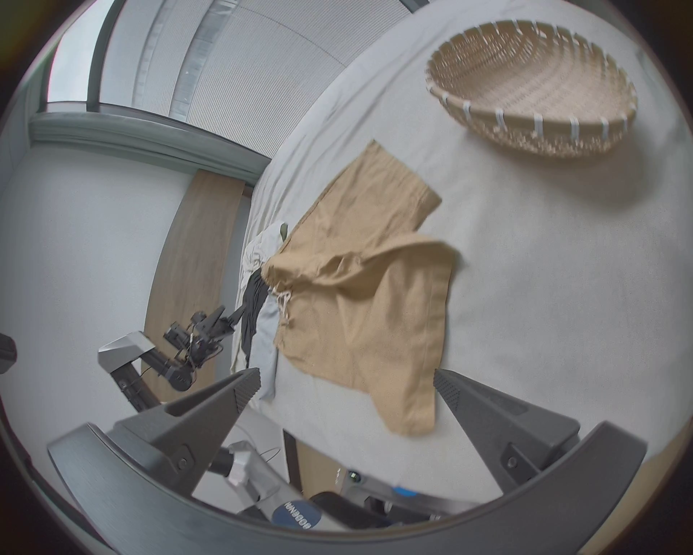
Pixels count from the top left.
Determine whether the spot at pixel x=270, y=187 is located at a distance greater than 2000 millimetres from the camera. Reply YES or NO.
NO
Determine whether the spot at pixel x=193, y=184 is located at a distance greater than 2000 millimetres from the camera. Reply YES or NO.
NO
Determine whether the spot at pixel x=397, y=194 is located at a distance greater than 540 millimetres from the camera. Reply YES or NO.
NO
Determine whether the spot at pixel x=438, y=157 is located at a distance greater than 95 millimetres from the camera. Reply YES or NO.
YES
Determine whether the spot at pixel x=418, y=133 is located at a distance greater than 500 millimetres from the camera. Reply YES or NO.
NO
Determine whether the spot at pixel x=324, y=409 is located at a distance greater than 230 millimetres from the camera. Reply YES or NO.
YES
